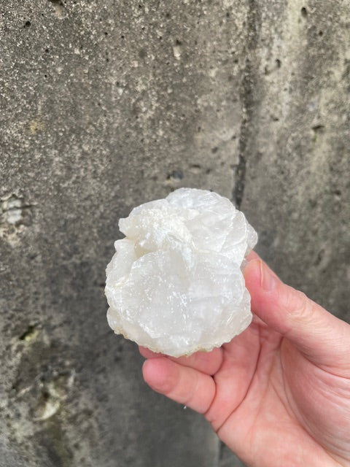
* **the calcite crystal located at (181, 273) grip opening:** 6.8 centimetres
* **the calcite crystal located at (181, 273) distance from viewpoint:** 30.1 centimetres
